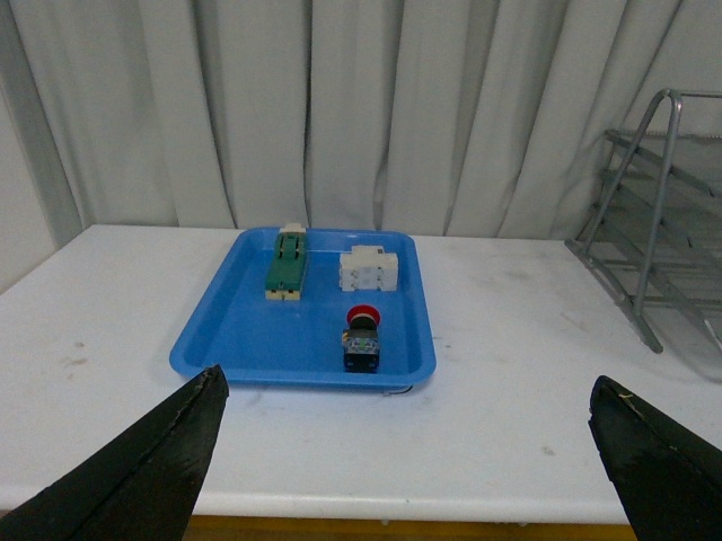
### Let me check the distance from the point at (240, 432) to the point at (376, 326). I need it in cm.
17.4 cm

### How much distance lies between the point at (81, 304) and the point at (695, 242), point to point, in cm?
71.3 cm

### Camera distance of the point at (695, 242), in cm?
47.3 cm

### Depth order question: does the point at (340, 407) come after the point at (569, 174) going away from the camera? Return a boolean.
false

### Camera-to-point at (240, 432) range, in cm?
40.4 cm

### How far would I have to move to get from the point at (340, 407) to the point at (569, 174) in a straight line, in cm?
49.9 cm

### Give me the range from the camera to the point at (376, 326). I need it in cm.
49.0 cm

